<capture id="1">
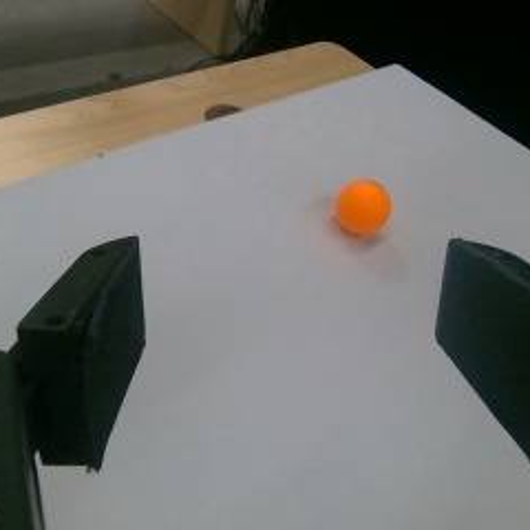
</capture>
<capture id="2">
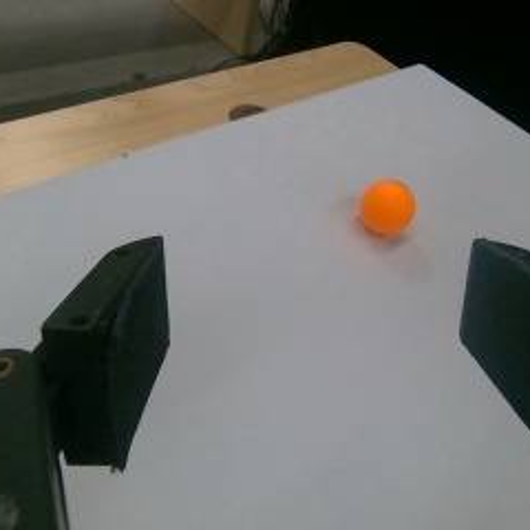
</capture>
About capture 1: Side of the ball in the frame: right.
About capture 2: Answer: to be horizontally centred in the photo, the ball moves left.
